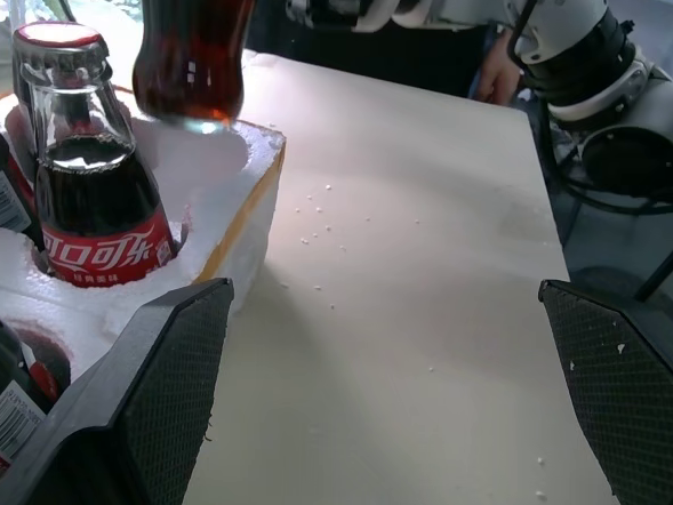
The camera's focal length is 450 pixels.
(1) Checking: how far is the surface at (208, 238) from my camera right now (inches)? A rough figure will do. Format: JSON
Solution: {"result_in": 8}
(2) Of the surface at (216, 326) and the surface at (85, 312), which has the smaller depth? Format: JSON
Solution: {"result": "surface at (216, 326)"}
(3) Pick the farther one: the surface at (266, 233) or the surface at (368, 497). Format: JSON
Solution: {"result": "surface at (266, 233)"}
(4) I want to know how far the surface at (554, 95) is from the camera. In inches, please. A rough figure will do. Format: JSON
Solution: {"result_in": 12}
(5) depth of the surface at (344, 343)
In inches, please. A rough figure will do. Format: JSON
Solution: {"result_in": 11}
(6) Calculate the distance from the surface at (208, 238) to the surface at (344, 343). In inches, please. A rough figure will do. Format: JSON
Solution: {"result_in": 5}
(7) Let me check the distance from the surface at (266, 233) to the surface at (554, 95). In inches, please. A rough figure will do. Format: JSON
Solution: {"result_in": 9}
